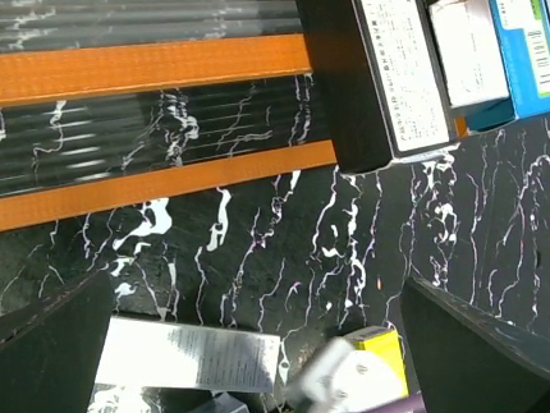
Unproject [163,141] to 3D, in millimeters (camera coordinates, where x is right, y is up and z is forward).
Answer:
(-89, 51, 394)

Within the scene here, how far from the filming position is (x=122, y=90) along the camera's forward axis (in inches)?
8.96

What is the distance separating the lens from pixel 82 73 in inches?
8.61

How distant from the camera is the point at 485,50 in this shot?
28.0 cm

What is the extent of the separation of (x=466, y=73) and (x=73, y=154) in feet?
0.879

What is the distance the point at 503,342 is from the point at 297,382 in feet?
0.542

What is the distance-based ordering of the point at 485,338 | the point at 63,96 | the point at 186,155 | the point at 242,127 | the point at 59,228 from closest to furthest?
the point at 485,338 < the point at 63,96 < the point at 59,228 < the point at 186,155 < the point at 242,127

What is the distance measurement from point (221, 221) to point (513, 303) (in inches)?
13.97

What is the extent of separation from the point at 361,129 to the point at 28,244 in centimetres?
24.2

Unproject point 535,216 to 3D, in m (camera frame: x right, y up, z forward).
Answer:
(0.305, -0.012, 0.588)

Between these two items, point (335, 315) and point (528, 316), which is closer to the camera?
point (335, 315)

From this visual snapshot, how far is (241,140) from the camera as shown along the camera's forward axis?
425mm

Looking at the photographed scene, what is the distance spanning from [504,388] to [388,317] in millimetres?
399

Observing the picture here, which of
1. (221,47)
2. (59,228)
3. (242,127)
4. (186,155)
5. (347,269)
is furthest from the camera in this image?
(347,269)

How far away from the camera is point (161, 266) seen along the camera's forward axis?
383 mm

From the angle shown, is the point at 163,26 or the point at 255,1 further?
the point at 255,1

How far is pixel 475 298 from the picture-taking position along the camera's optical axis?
529 mm

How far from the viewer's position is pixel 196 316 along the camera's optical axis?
1.280ft

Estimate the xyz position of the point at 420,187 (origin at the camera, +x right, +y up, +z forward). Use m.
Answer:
(0.147, 0.019, 0.511)

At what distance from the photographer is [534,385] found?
0.078m

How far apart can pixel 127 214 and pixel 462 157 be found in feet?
1.186

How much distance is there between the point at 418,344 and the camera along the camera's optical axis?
0.434 feet

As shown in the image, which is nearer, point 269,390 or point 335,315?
point 269,390
